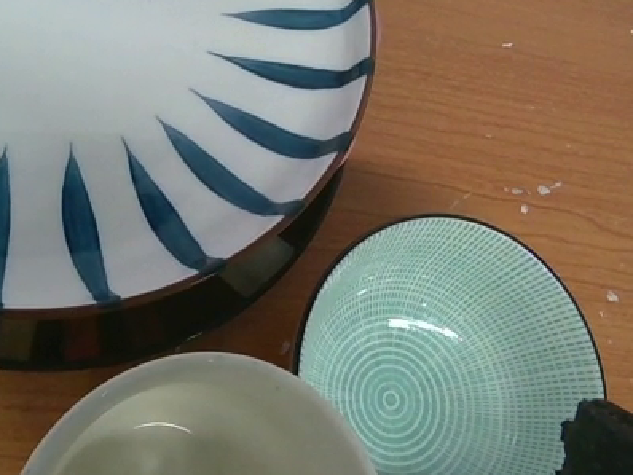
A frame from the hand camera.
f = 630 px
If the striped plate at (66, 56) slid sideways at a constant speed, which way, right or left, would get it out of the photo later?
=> Right.
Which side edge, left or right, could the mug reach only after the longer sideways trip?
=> Right.
